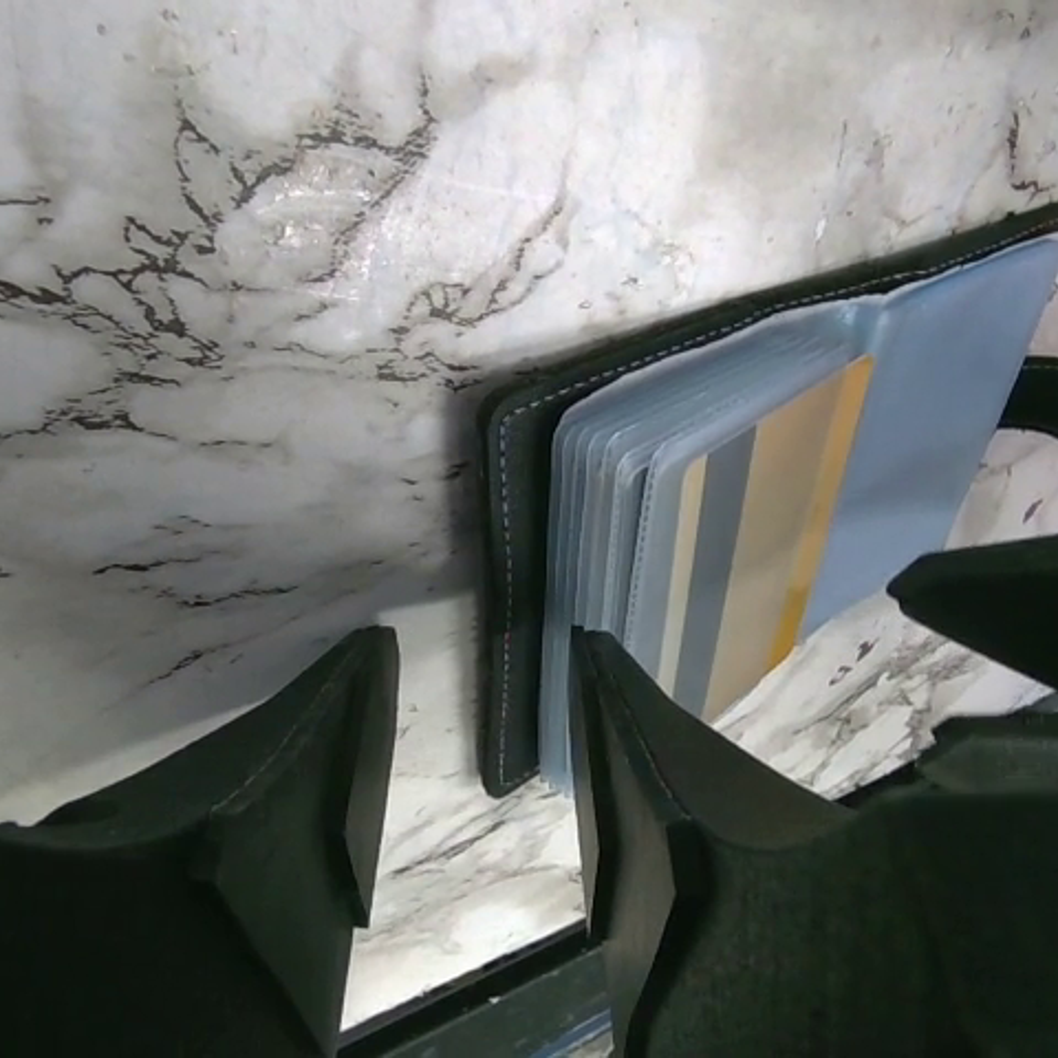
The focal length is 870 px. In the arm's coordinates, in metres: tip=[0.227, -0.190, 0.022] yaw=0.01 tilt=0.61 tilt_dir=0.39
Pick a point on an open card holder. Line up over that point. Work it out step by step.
Open card holder: pixel (512, 554)
Spot straight below the gripper: (446, 610)
Offset right in the image ≈ 0.009 m
Offset up in the image ≈ 0.015 m
Image right, in the arm's axes = (cos(yaw), sin(yaw)) = (cos(0.01), sin(0.01)) = (1.000, 0.010)
Image up, in the arm's axes = (-sin(yaw), cos(yaw)) = (-0.010, 1.000)
Move = offset right * image right + offset up * image up = 0.009 * (1.000, 0.010) + 0.015 * (-0.010, 1.000) = (0.009, 0.015) m
Goal = tip + move = (0.227, -0.190) + (0.009, 0.015) = (0.236, -0.175) m
Length of the move = sqrt(0.009^2 + 0.015^2) = 0.017 m
Lined up to begin with (within 0.02 m)? 0.017 < 0.02, so yes
